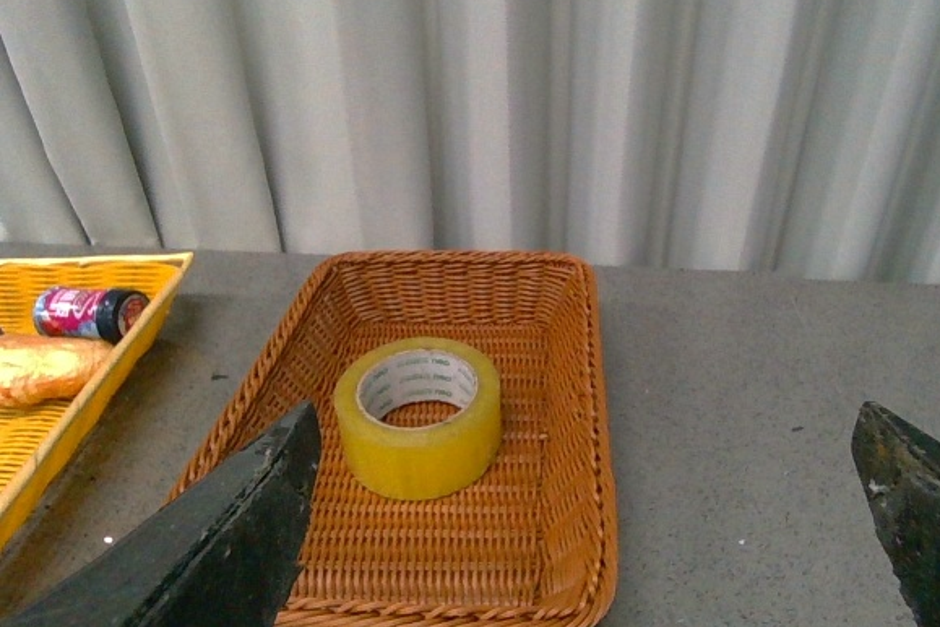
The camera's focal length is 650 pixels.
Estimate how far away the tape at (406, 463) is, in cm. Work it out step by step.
Physical span ≈ 10.2 cm
Opposite edges: (341, 434), (498, 402)
Apparent span = √((498 − 341)² + (434 − 402)²) = 160 px
Depth = focal length × physical span / apparent span = 650 × 10.2 / 160 = 41.4 cm
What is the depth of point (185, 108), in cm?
63.4
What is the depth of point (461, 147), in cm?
67.1
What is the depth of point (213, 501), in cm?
7.6
